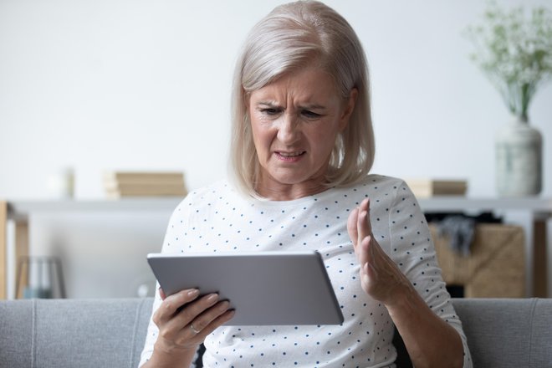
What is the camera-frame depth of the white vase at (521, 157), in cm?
344.9
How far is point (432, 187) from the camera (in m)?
3.46
